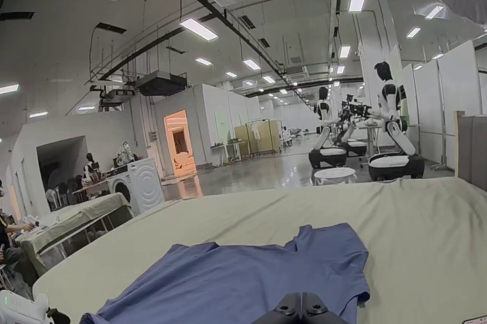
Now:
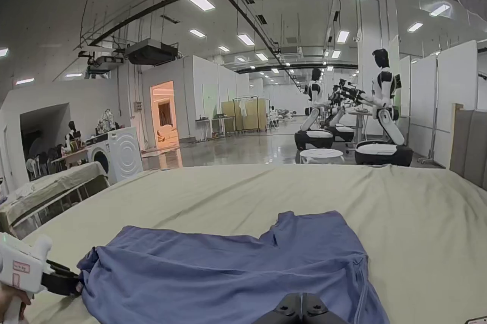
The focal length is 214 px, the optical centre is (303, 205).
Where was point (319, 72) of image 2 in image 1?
[326, 89]
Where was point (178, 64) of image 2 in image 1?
[189, 93]
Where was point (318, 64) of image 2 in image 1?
[325, 81]
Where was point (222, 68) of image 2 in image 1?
[232, 94]
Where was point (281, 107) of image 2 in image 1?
[293, 127]
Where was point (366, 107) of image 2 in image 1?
[374, 121]
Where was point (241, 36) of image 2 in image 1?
[247, 61]
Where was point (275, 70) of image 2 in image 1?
[283, 91]
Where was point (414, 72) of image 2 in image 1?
[417, 79]
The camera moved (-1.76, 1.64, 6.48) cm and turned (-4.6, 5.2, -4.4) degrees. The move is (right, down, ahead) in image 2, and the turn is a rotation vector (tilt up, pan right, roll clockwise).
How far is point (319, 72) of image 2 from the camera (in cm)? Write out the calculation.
Match in image 1: (326, 89)
Lens distortion: too large to triangulate
Estimated depth ≈ 340.3 cm
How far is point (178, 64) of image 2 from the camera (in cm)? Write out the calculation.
Match in image 1: (189, 93)
Lens distortion: too large to triangulate
Estimated depth ≈ 526.9 cm
